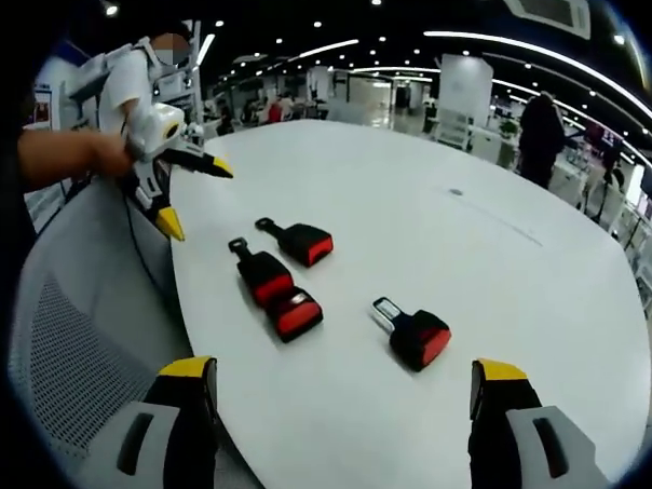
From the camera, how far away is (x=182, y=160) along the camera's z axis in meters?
0.292

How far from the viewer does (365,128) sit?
1.231 metres

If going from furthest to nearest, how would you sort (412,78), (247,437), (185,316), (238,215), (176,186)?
(412,78) > (176,186) > (238,215) > (185,316) > (247,437)

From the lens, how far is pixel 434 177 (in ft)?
1.897

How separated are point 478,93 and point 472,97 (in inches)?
7.47

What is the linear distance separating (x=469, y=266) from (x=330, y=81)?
5.912 m

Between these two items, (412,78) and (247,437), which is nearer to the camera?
(247,437)

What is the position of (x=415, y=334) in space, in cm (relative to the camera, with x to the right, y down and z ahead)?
(8.1, 8.2, 18.7)

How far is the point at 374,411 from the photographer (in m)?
0.156

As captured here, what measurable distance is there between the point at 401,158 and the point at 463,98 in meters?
4.531

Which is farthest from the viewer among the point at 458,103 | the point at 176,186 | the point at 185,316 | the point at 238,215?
the point at 458,103

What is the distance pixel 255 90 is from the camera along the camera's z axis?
4.963 metres

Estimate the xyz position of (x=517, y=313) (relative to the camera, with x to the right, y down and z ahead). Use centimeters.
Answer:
(25.2, 8.9, 21.4)

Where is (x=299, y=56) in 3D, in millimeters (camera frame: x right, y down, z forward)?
(-764, -5036, 4585)

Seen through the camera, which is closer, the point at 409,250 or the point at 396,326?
the point at 396,326

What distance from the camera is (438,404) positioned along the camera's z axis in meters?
0.151

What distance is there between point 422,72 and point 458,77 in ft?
3.250

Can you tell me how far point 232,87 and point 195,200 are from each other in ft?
20.650

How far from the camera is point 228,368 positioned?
0.623ft

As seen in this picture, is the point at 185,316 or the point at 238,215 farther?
the point at 238,215

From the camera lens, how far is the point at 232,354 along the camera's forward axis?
203mm

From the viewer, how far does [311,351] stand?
0.208 metres

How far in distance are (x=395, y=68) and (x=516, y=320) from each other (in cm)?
612.2
